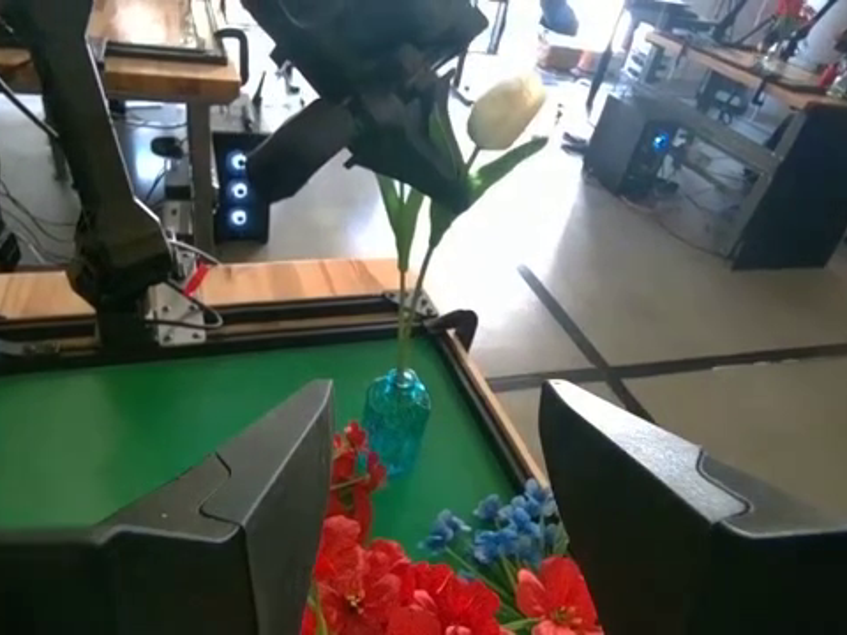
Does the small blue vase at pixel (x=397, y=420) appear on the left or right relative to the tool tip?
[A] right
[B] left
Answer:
B
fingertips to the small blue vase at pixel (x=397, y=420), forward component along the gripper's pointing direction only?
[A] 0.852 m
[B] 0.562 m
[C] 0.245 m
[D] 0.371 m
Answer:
D
